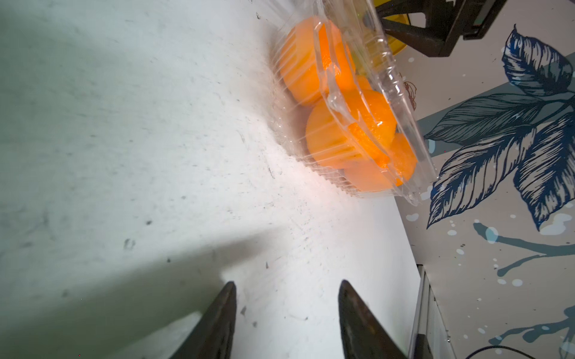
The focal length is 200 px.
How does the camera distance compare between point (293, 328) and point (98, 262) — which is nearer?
point (98, 262)

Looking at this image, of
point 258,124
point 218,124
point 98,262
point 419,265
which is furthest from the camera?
point 419,265

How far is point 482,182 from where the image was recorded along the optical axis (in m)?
0.397

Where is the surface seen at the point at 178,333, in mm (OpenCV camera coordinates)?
(-42, 58, 79)

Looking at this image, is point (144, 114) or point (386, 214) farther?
point (386, 214)

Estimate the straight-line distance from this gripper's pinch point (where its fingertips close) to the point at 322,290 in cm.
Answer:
7.4

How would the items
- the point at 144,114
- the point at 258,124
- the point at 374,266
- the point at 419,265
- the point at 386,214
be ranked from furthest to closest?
the point at 419,265 > the point at 386,214 > the point at 374,266 > the point at 258,124 > the point at 144,114

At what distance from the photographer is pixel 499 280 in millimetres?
395

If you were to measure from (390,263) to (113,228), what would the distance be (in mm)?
330

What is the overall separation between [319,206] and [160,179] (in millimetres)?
133

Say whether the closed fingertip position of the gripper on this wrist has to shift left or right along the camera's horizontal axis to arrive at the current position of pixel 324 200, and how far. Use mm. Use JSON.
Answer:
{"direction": "right", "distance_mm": 37}

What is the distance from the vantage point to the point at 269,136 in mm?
157

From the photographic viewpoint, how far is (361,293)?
20.3 centimetres

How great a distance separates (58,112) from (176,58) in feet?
0.199

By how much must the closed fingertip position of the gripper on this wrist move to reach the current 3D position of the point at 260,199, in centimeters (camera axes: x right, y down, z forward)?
(-1.7, -3.6, 3.6)

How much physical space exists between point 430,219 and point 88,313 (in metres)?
0.559

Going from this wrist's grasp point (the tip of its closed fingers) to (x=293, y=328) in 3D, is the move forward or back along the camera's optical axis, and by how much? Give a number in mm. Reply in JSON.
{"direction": "forward", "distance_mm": 28}

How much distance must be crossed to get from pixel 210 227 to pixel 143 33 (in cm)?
9.7

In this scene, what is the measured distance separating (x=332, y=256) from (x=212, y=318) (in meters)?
0.129

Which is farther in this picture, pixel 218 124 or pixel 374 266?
pixel 374 266

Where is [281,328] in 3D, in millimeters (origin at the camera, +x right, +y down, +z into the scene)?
(-3, 83, 117)

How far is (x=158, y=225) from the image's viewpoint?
83mm

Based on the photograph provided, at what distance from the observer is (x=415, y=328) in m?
0.300

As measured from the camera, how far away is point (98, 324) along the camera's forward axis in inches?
2.49

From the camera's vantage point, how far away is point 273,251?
0.421ft

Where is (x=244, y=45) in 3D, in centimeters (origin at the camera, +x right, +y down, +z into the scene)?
(-3.4, -9.9, 16.5)

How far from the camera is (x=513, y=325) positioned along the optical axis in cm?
38.8
